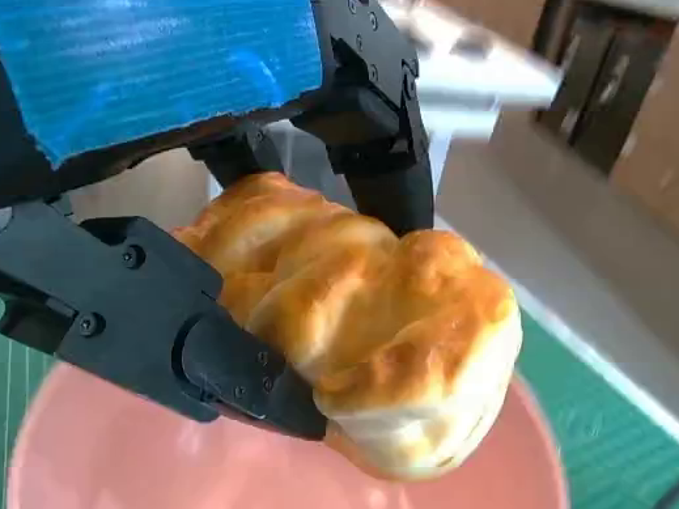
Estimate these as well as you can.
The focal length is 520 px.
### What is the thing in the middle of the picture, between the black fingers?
A golden-brown, braided-looking piece of bread

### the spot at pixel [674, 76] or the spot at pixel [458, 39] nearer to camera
The spot at pixel [458, 39], by the look of it.

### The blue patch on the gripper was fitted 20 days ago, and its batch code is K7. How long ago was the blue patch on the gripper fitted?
20 days ago

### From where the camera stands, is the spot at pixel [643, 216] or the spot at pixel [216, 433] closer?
Should be the spot at pixel [216, 433].

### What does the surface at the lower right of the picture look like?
It is a flat green surface that looks like a mat.

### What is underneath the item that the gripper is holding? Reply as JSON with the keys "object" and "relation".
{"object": "pink round dish", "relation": "under the held item"}

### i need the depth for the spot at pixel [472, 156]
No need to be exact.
The depth is 2.7 m.

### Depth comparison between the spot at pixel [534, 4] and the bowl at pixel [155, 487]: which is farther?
I think the spot at pixel [534, 4].

